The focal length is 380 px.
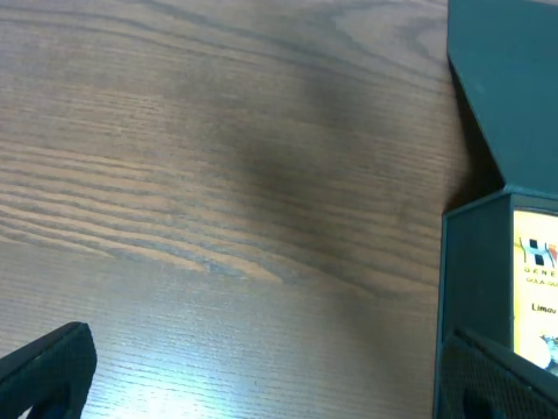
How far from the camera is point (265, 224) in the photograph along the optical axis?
314 millimetres

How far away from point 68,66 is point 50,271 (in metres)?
0.180

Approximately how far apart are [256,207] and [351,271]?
9.5 cm

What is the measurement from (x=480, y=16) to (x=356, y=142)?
0.642ft

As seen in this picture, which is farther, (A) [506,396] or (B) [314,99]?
(B) [314,99]

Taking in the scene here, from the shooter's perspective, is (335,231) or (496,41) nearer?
(335,231)

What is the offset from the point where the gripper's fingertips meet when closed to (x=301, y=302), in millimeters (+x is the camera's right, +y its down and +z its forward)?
(22, 40, 208)

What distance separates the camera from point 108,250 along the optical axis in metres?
0.295

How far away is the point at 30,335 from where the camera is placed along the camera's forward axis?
274mm

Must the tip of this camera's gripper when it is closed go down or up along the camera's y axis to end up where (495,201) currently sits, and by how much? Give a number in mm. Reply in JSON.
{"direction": "up", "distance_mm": 39}

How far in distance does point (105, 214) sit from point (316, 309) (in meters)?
0.187

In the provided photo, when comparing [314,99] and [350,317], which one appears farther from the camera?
[314,99]

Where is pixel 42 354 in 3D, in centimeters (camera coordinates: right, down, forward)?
(-4.7, 2.9, 7.3)

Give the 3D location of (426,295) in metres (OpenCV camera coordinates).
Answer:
(0.121, 0.070, 0.315)

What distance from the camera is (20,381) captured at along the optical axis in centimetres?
6.6

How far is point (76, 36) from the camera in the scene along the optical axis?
334 millimetres

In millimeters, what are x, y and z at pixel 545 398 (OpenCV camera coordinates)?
(43, 31, 62)

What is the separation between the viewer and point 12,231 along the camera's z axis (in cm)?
29.0

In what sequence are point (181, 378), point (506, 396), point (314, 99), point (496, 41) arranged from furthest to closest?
point (496, 41) > point (314, 99) > point (181, 378) > point (506, 396)

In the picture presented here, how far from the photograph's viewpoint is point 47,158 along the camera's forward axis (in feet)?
1.004

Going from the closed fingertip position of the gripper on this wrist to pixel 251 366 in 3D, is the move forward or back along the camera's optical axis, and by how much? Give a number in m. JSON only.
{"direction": "forward", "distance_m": 0.192}

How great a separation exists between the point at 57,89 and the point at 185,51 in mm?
117

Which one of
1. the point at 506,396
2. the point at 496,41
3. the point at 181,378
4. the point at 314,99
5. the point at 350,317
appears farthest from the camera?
the point at 496,41

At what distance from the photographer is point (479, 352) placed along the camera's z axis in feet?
0.263

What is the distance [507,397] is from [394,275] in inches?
9.89

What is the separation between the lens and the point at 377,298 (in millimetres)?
310

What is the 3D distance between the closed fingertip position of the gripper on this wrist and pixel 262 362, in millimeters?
211
